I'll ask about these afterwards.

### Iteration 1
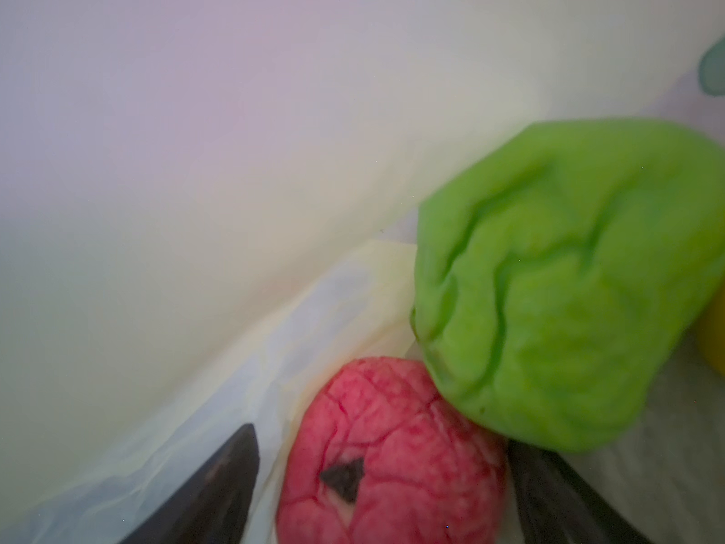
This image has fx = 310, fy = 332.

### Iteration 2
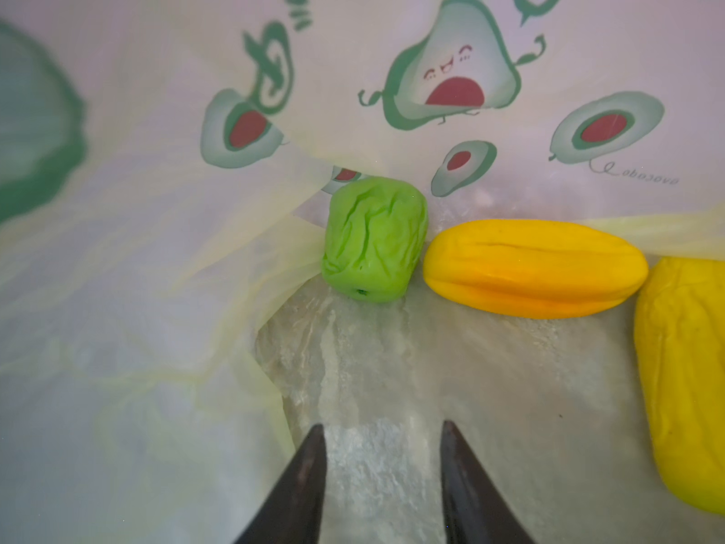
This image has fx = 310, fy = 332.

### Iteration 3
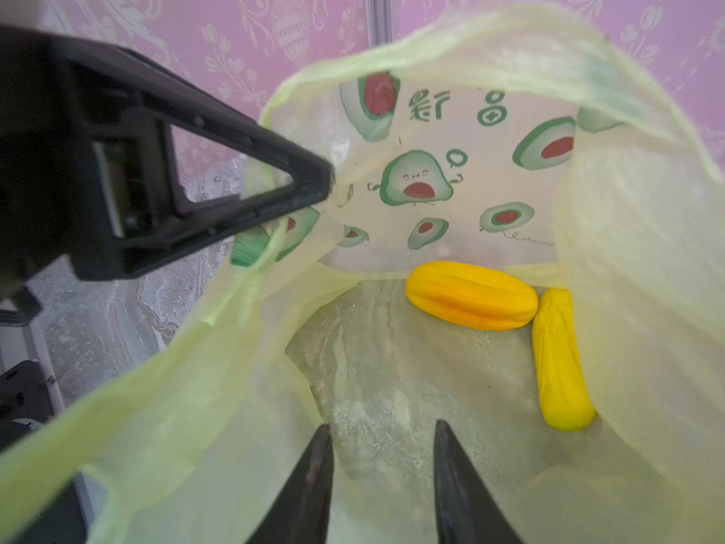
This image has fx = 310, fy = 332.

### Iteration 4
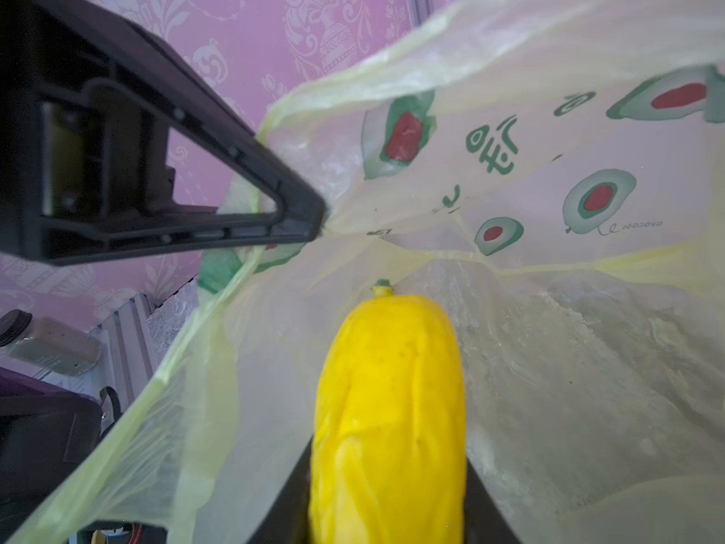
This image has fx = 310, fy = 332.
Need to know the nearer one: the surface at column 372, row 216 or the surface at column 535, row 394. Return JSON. {"value": "surface at column 372, row 216"}
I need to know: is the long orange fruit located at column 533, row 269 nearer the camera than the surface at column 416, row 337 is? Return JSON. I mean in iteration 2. {"value": true}
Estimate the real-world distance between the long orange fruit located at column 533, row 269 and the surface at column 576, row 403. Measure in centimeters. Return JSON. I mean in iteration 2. {"value_cm": 7.8}
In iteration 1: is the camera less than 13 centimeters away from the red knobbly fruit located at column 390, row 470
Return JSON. {"value": true}
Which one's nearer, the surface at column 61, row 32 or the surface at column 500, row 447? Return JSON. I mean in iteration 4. {"value": "surface at column 61, row 32"}
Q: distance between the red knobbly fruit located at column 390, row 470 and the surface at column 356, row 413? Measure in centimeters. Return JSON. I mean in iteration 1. {"value_cm": 1.7}
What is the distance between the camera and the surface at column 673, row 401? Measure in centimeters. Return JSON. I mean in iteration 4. {"value_cm": 21.8}
